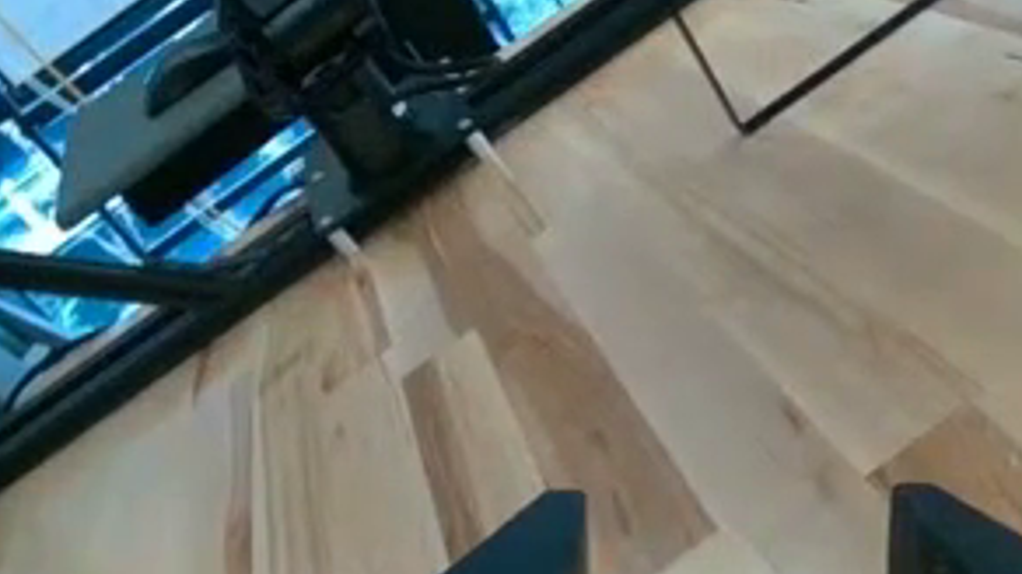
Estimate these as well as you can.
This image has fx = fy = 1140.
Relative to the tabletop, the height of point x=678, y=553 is 0 mm.
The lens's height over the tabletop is 229 mm.
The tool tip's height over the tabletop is 156 mm.
